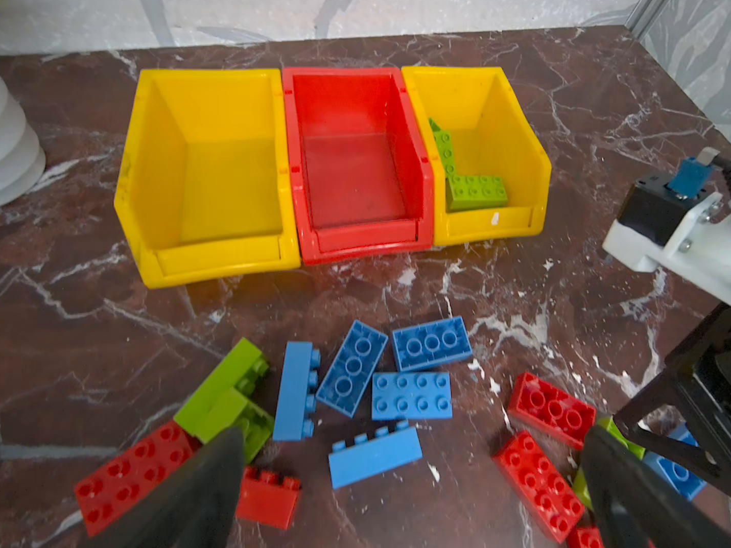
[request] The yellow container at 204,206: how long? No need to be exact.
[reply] 185mm
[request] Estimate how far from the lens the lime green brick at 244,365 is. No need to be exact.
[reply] 254mm
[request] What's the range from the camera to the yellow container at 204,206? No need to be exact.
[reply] 342mm
